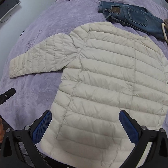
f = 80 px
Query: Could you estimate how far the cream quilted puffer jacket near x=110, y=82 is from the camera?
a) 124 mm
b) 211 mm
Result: b
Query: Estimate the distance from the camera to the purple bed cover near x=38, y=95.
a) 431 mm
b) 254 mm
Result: b
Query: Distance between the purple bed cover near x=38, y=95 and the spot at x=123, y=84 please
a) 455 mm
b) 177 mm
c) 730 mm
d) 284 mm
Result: d
